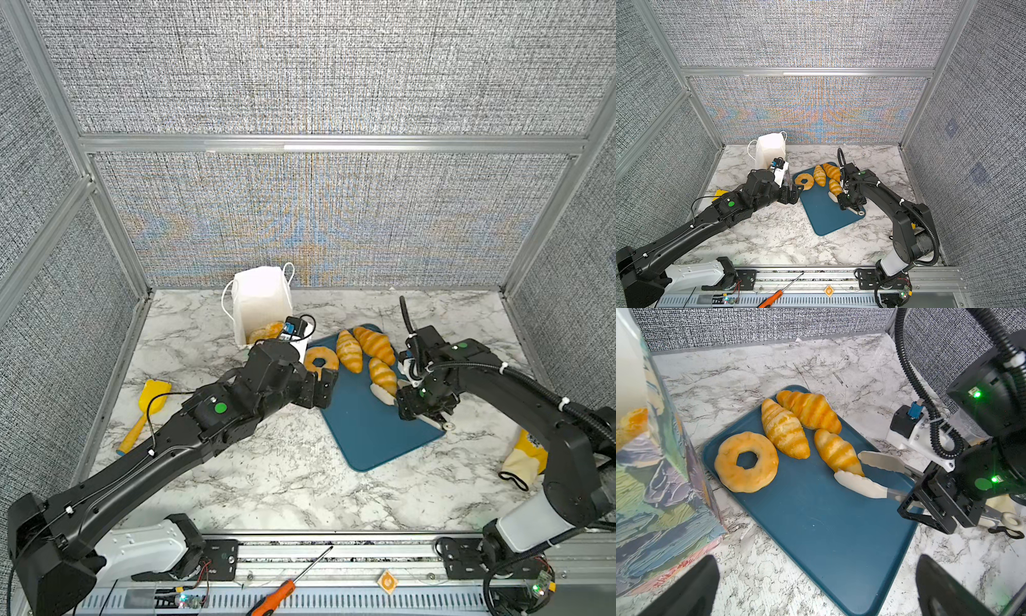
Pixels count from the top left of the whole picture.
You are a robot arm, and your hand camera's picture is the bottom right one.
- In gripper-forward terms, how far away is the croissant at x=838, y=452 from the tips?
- 28.2 cm.
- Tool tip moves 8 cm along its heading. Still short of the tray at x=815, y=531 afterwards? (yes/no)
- Yes.
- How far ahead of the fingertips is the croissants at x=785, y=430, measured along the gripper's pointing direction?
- 29.1 cm.
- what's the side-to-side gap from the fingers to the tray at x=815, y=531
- 0.3 cm right.
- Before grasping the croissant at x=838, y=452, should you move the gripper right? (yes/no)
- Yes.
